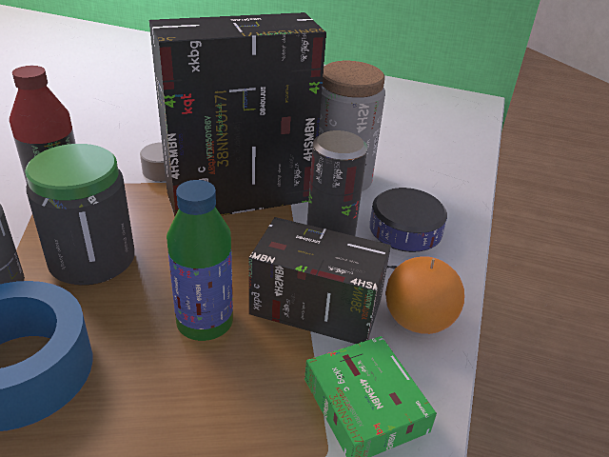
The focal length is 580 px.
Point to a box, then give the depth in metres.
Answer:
(368, 398), 0.451 metres

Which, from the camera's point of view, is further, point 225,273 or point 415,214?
point 415,214

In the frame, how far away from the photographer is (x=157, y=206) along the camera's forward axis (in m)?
0.68

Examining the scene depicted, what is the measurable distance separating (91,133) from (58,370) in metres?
0.45

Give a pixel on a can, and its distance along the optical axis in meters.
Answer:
[407,219], 0.630 meters

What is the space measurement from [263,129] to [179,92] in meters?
0.10

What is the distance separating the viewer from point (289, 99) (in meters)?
0.61

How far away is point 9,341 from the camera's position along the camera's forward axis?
1.678 feet

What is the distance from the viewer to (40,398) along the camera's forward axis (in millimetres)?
440

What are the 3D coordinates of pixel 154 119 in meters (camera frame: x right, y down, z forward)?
(-0.219, -0.160, 0.853)

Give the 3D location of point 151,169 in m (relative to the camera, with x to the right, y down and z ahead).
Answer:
(-0.187, -0.072, 0.713)

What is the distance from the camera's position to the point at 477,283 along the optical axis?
606mm

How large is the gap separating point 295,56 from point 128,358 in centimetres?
33.0

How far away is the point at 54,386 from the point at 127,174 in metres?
0.34

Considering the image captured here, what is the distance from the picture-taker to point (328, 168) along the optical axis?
546 millimetres

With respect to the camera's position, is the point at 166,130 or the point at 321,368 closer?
the point at 321,368

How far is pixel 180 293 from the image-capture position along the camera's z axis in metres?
0.49

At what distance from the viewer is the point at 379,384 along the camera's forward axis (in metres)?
0.46

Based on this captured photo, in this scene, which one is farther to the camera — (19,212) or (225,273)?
(19,212)
